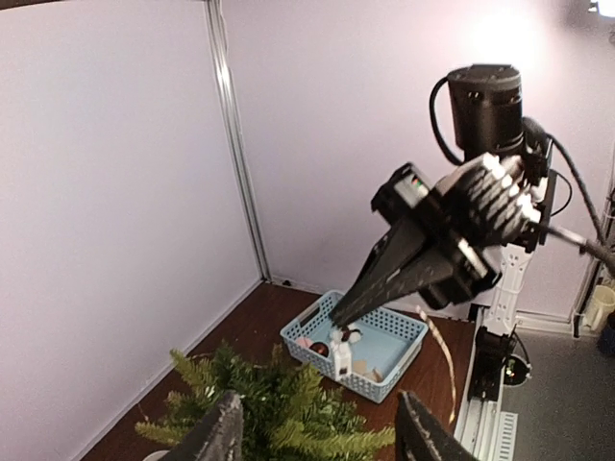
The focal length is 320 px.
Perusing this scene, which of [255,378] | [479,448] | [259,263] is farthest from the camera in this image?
[259,263]

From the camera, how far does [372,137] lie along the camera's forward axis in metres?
0.763

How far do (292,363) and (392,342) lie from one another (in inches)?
10.07

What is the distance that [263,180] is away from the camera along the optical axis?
3.233ft

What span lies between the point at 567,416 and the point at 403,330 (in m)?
0.452

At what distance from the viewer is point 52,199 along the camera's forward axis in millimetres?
500

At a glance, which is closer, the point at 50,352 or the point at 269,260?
the point at 50,352

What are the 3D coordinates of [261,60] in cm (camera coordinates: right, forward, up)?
(-15.1, 79.1, 49.8)

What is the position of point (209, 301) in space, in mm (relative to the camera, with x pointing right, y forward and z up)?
(-326, 935, -184)

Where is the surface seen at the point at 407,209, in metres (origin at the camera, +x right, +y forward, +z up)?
(0.056, 0.193, 0.019)

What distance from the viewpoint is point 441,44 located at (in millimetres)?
577

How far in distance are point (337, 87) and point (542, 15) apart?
515mm

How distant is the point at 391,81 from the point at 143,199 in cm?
65.2

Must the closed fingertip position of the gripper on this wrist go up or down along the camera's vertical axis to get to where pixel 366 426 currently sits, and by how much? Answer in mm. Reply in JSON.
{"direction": "down", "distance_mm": 325}

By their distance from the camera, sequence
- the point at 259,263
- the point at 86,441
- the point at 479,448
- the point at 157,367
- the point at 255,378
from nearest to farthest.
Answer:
1. the point at 255,378
2. the point at 479,448
3. the point at 86,441
4. the point at 157,367
5. the point at 259,263

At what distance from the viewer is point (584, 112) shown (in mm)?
484

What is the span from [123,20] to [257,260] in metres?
0.858

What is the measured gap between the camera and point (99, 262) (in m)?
0.613

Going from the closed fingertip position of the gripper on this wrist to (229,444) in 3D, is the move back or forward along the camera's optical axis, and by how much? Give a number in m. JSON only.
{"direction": "back", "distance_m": 0.017}

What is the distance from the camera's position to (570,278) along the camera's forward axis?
2.160ft

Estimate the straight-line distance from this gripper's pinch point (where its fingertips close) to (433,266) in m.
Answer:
0.119

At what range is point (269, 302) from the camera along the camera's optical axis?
1000 millimetres

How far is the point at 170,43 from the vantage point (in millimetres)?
686

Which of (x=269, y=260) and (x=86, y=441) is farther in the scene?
(x=269, y=260)

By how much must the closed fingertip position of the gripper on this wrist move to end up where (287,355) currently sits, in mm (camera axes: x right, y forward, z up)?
(-74, 693, -240)

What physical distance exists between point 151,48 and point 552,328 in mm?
1269

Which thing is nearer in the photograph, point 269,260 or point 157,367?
point 157,367
